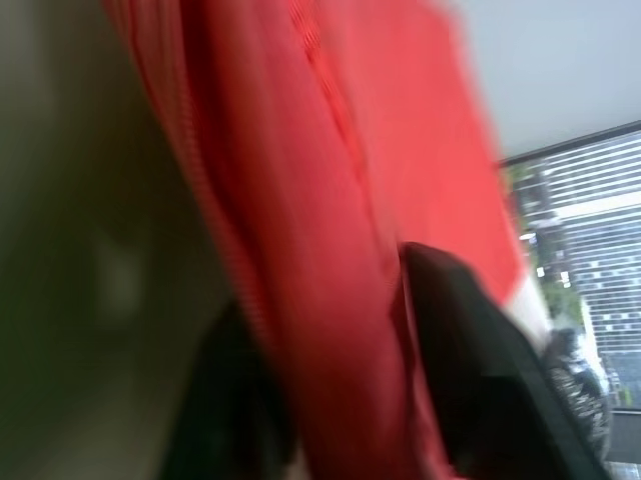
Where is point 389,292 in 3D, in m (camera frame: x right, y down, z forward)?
(0.012, 0.009, 0.069)

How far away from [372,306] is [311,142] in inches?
1.12

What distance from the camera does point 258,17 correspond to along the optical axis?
2.40 inches

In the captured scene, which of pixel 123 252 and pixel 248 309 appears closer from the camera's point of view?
pixel 248 309

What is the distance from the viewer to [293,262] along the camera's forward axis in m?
0.06

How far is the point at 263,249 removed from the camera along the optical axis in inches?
2.37

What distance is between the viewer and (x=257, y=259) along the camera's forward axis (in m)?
0.06

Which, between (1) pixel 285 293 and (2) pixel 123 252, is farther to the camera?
(2) pixel 123 252

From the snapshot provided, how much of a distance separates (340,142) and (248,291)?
30 millimetres

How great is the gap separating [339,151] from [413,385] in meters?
0.04

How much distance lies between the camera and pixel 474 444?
6.0 centimetres

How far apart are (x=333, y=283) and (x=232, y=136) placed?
0.090 feet

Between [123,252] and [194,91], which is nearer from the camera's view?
[194,91]

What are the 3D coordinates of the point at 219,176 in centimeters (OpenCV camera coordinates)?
(-1.5, -1.0, 6.1)

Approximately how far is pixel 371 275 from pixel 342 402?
2.1 cm

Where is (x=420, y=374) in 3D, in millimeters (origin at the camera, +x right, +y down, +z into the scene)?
(18, 24, 69)

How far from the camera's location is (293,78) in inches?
2.50

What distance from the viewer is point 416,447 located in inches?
2.54

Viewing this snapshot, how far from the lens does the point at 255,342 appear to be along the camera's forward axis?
0.06m

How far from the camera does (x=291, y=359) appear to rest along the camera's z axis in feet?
0.20

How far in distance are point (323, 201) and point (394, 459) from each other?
4.3cm
